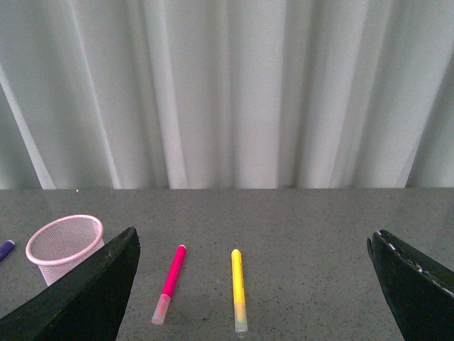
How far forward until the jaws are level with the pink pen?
20.0 centimeters

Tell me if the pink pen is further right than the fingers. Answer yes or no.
no

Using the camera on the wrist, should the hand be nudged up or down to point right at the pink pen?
down

